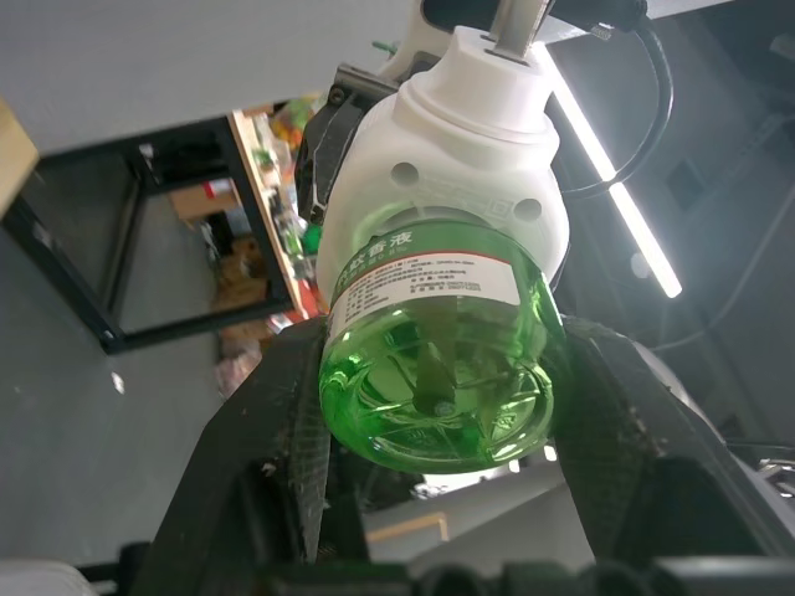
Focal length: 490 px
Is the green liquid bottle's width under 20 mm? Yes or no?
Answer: no
